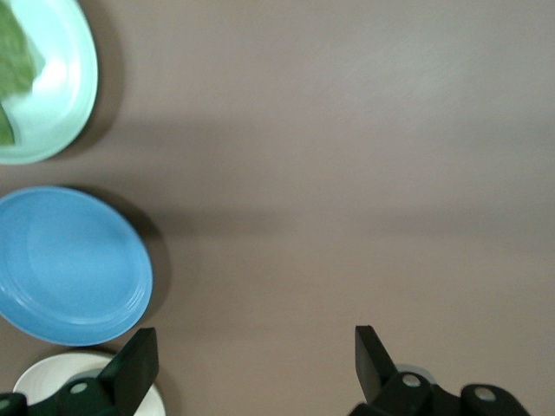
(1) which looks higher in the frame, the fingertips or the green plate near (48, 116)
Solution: The green plate near (48, 116) is higher in the frame.
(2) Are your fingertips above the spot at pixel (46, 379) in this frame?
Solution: Yes.
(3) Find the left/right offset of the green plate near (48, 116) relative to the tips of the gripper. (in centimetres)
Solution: Lining my fingers up with the green plate near (48, 116) takes a sideways move of 21.3 cm to the left.
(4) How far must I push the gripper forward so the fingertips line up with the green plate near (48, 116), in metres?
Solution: Counting only the direction the gripper points, the green plate near (48, 116) is ahead of the jaw tips by 0.180 m.
